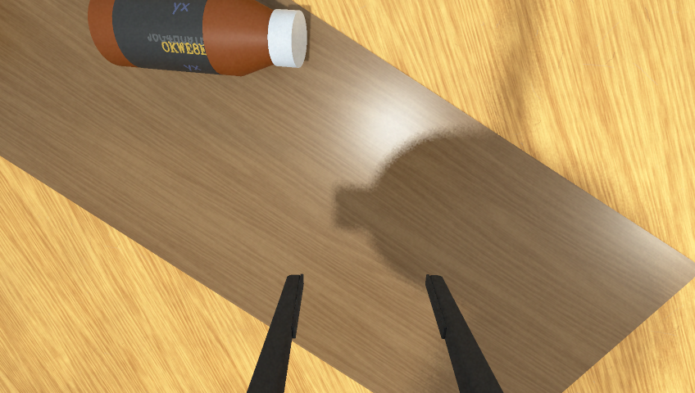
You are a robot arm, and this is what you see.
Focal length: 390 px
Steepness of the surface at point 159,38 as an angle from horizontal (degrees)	15
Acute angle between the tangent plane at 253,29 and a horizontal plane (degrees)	24
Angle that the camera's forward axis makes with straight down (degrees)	20
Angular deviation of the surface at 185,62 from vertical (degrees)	40
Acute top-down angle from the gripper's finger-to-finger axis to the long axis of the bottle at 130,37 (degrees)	4
